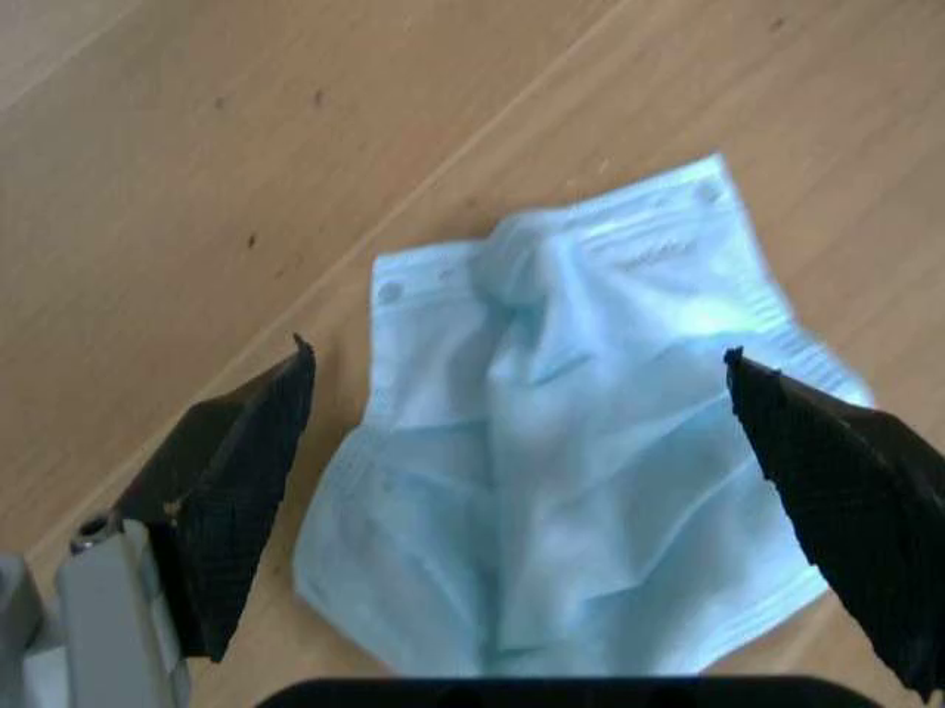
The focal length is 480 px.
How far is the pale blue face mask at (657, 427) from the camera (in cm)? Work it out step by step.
True size ~ 15.6 cm
Edge pixels: (300, 533), (851, 371)
Size in the image = sqrt((851 - 300)**2 + (533 - 371)**2) = 574 px
Distance from the camera = focal length * true size / size in the image = 480 * 15.6 / 574 = 13.0 cm
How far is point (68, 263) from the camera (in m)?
0.169
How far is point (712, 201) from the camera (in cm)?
14.5
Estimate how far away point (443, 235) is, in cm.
15.5
